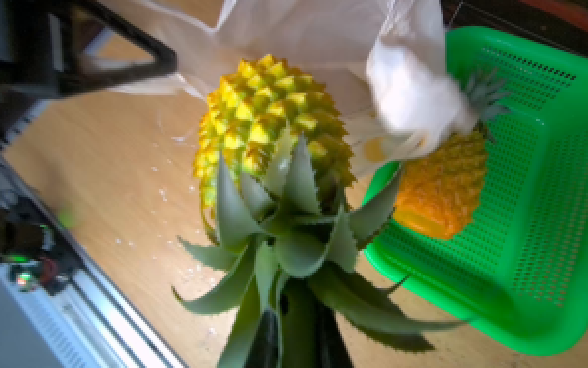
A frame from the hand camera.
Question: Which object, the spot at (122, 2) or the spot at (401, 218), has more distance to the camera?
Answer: the spot at (401, 218)

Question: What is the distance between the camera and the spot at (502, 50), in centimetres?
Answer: 38.1 centimetres

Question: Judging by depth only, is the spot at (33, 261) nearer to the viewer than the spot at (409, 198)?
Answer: nope

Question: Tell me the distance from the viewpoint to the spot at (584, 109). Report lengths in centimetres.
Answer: 38.9 centimetres

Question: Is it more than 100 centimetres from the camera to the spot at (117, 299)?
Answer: nope

